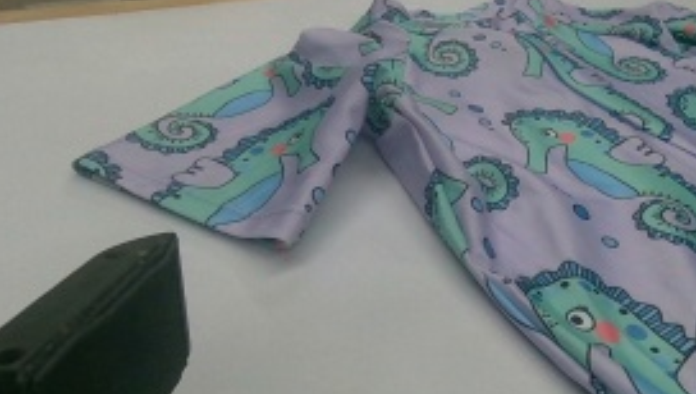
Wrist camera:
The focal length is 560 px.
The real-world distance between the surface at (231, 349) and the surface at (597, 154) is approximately 18.9 centimeters.
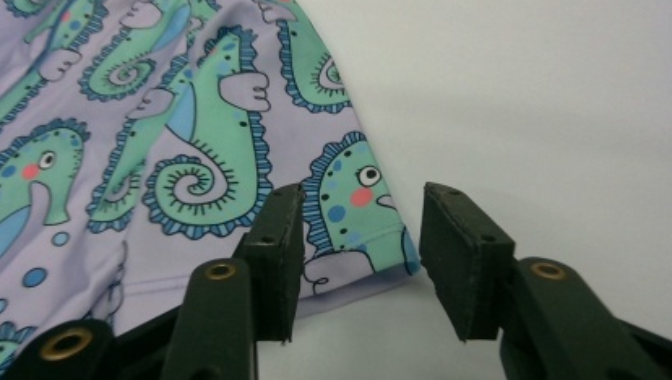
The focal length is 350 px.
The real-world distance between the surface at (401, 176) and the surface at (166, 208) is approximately 9.6 centimeters.
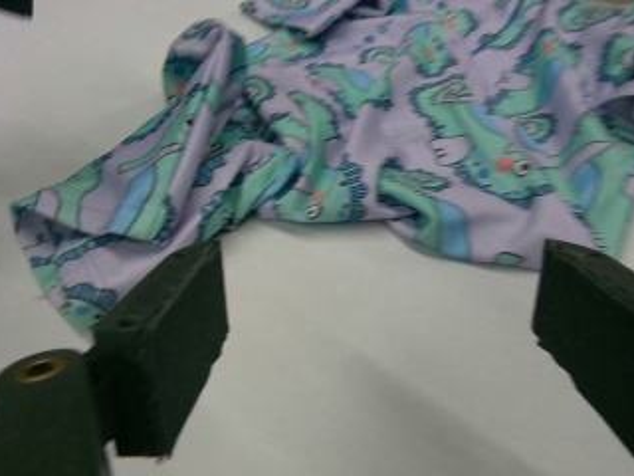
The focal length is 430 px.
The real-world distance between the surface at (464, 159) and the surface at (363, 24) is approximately 17.7 centimeters.
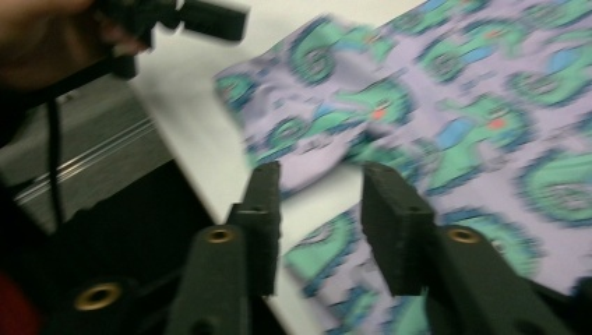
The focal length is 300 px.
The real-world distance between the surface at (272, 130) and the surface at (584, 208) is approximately 20.1 centimeters.
